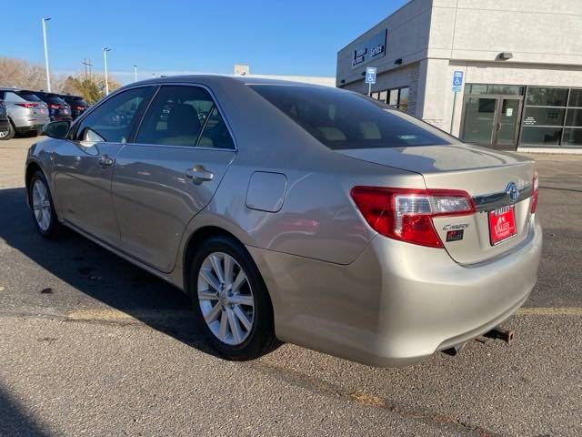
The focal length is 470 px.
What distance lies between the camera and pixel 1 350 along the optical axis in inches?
112

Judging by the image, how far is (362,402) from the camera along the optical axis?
8.00 ft

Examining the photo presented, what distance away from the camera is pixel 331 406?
7.88 feet

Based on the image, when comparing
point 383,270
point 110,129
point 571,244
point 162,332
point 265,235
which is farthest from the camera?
point 571,244

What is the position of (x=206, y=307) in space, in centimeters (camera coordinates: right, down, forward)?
(-52, 54, 291)

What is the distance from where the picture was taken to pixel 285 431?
2.21 meters

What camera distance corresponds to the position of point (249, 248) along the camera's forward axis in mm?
2447

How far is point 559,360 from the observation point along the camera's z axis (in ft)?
9.41

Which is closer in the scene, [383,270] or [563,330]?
[383,270]

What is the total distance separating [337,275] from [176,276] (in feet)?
4.46

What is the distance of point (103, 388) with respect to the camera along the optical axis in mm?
2516

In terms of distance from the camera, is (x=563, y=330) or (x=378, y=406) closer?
(x=378, y=406)

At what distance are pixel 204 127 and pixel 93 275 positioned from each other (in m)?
1.92

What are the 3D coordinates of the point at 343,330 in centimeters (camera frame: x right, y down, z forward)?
(24, 52, 219)

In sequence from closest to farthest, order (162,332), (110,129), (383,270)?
(383,270), (162,332), (110,129)

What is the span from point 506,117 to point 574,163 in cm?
385

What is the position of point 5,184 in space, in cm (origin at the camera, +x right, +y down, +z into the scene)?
(-509, -61, 847)

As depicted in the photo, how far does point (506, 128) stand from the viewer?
18500 millimetres

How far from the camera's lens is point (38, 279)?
3.97 m

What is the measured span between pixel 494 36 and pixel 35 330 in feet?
60.8

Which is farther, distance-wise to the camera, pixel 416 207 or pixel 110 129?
pixel 110 129

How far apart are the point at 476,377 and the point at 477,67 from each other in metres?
17.8

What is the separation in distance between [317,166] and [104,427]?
62.2 inches
